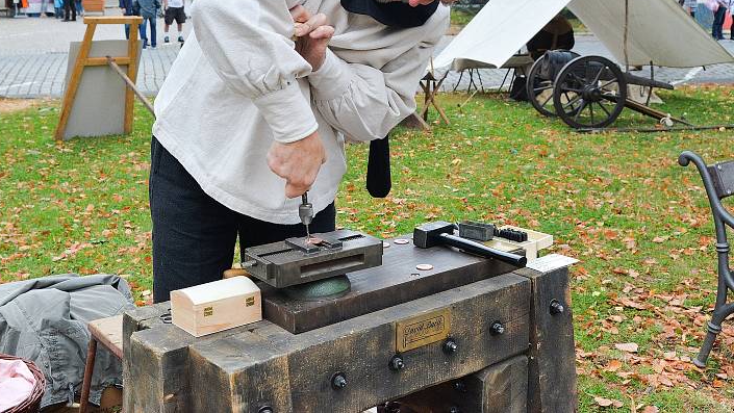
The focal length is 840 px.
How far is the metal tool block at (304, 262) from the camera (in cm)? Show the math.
Edge pixels: (246, 272), (383, 242)
True size ≈ 26.8 cm
Size in pixels = √((383 − 246)² + (272 − 242)²) = 140 px
Distance from the camera = focal length × true size ÷ size in pixels = 840 × 26.8 ÷ 140 = 160.8 cm
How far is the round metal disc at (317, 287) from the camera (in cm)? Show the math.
Edge pixels: (287, 296), (350, 282)
True size ≈ 12.4 cm
Size in pixels = √((350 − 287)² + (296 − 282)²) = 65 px
Distance from the camera = focal length × true size ÷ size in pixels = 840 × 12.4 ÷ 65 = 160.2 cm
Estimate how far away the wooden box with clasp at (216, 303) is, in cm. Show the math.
Edge pixels: (171, 318), (261, 296)
True size ≈ 17.2 cm
Size in pixels = √((261 − 171)² + (318 − 296)²) = 93 px
Distance from the camera = focal length × true size ÷ size in pixels = 840 × 17.2 ÷ 93 = 155.4 cm
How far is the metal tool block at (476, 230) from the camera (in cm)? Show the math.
Edge pixels: (458, 228), (495, 233)
True size ≈ 8.9 cm
Size in pixels = √((495 − 458)² + (233 − 228)²) = 37 px
Distance from the camera = focal length × true size ÷ size in pixels = 840 × 8.9 ÷ 37 = 202.1 cm
